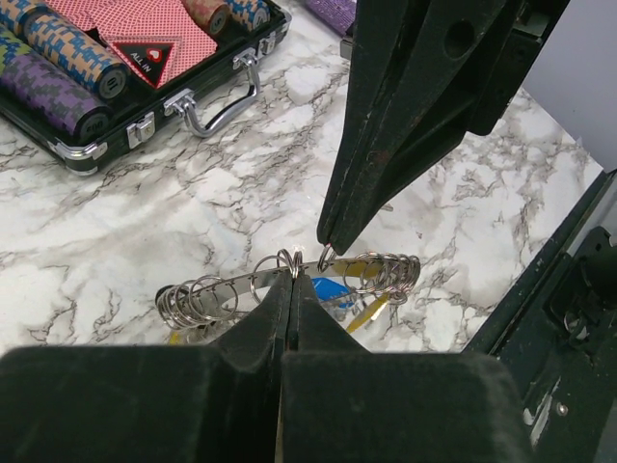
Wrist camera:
**Which is the more faraway one, the surface at (592, 293) or the surface at (17, 278)? Reply in plain English.**
The farther one is the surface at (592, 293).

**Which is the more faraway one, the surface at (369, 47) or the surface at (531, 313)? Reply in plain English.**
The farther one is the surface at (531, 313).

**Which is the more faraway one, the surface at (359, 33) or the surface at (145, 128)? Reply in plain English.**
The farther one is the surface at (145, 128).

